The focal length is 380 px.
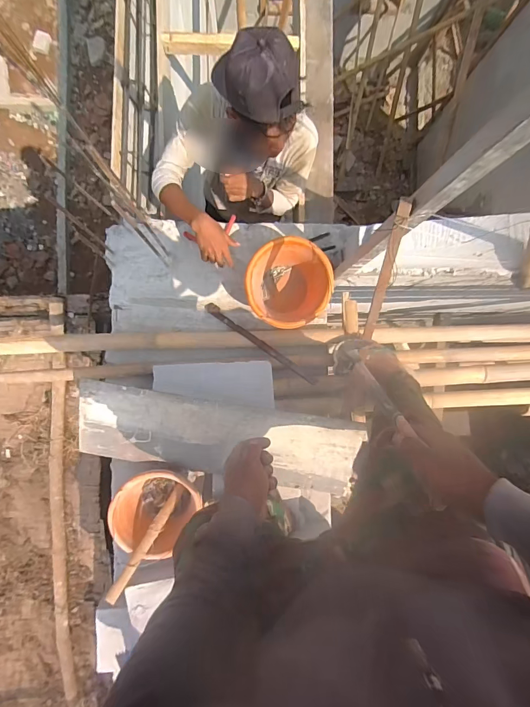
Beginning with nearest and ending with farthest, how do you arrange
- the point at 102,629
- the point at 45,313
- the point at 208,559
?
the point at 208,559 → the point at 102,629 → the point at 45,313

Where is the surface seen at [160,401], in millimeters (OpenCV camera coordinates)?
(-282, 130, 1031)

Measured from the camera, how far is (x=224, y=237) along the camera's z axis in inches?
44.60

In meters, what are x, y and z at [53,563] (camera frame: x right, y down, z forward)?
(-0.921, 0.911, 1.660)

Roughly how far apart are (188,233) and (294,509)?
37.87 inches

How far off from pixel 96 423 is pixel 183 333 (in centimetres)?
37.0

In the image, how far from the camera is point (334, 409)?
122.3cm

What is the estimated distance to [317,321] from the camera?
1306mm

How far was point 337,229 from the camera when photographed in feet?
4.271

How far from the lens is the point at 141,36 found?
1376 mm

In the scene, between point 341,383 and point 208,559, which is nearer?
point 208,559

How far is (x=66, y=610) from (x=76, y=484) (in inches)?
21.74

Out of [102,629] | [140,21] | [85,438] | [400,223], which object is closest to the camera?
[400,223]

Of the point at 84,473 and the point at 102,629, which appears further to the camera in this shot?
the point at 84,473

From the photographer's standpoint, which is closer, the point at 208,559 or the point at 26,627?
the point at 208,559

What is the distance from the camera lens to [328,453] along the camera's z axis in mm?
1160

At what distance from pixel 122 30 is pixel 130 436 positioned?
1334 millimetres

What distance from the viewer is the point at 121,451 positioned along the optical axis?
1.119 m

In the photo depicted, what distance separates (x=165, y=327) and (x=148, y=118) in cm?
76.1

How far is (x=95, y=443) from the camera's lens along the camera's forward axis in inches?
43.14

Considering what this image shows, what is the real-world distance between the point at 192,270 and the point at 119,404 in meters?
0.502

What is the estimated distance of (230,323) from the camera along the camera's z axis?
124.9cm

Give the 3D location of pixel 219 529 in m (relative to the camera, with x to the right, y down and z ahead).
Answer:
(-0.059, 0.228, 0.493)
